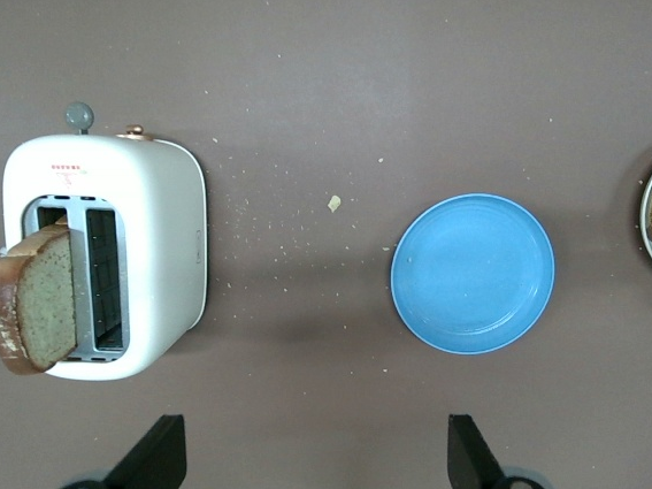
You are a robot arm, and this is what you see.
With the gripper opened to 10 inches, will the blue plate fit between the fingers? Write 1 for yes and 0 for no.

1

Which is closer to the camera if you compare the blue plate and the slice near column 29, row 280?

slice

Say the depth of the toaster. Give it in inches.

14.8

